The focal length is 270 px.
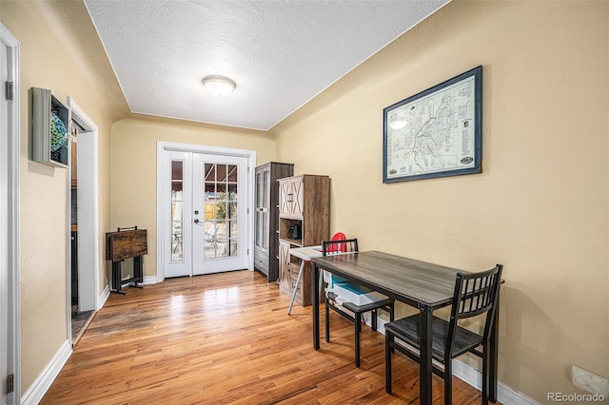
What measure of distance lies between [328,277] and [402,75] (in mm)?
1929

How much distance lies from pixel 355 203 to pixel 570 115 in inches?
71.9

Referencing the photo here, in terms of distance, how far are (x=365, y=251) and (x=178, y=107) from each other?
2.94m

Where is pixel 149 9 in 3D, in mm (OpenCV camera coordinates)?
(-984, -1226, 1692)

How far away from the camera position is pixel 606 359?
1.28 m

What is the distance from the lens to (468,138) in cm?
183

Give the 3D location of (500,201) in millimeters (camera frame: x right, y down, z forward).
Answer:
(1240, -9, 1679)

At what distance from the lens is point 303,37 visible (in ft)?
6.53

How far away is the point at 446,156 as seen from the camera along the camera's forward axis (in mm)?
1979

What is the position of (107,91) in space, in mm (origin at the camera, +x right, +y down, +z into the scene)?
(-2141, -1202, 2883)

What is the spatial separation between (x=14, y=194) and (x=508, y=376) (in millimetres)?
3005

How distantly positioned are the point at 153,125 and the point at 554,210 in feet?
15.2

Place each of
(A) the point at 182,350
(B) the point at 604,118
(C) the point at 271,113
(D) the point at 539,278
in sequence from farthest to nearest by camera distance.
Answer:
(C) the point at 271,113 > (A) the point at 182,350 > (D) the point at 539,278 > (B) the point at 604,118

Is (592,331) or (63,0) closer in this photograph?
(592,331)

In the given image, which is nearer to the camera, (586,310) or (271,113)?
(586,310)

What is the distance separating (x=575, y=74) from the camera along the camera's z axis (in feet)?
4.50

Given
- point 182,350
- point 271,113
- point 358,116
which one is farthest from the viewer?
point 271,113

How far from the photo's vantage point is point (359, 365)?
2.01 m

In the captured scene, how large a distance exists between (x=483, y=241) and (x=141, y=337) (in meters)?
2.92

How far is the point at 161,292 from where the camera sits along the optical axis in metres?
3.60

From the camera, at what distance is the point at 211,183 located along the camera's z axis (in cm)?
446

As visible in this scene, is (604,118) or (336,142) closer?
(604,118)

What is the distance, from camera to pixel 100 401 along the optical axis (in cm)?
165
